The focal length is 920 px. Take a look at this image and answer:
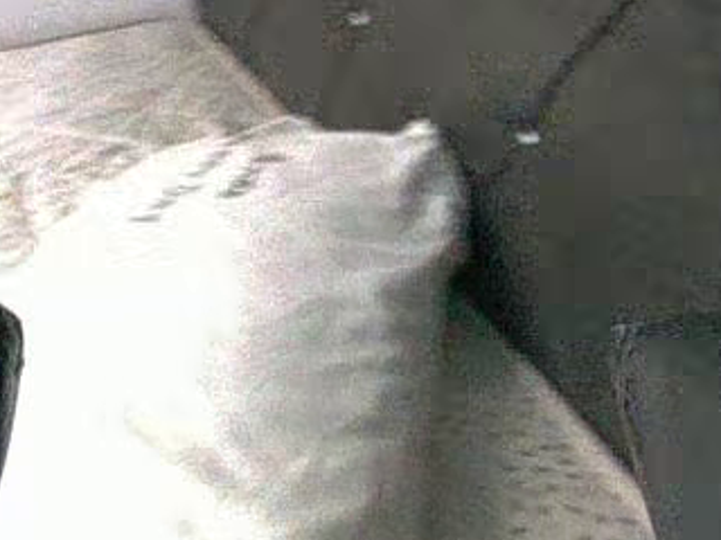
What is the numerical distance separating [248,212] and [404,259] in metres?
0.097

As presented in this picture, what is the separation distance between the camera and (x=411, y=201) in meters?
0.610

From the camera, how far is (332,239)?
0.544m

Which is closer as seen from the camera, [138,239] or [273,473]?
[273,473]

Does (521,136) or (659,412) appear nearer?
(659,412)

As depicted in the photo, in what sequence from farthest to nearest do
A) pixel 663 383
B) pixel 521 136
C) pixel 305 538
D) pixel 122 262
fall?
pixel 521 136 → pixel 122 262 → pixel 305 538 → pixel 663 383

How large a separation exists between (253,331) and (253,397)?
0.150ft

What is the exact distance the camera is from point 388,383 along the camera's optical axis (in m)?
0.470

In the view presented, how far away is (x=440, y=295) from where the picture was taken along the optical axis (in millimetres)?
556

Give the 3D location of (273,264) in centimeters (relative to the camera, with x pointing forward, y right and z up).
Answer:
(50.9, -4.9, 0.3)

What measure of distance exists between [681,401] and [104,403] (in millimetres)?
353

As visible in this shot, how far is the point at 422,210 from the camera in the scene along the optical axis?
0.606 metres

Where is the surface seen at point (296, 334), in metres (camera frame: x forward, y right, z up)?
(0.468, -0.033, -0.033)

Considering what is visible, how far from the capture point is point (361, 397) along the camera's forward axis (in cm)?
45.1

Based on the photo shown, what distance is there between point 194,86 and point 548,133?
2.219 feet

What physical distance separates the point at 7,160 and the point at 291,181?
1.826ft

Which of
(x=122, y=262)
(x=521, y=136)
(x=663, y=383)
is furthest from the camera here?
(x=521, y=136)

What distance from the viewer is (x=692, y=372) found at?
0.095 metres

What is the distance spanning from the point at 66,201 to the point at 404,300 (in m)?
0.527

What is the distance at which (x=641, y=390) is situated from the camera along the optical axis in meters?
0.108

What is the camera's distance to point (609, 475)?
582 millimetres

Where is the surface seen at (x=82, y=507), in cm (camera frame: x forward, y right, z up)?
(36.8, -11.6, -9.9)

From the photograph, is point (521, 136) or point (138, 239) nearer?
point (138, 239)
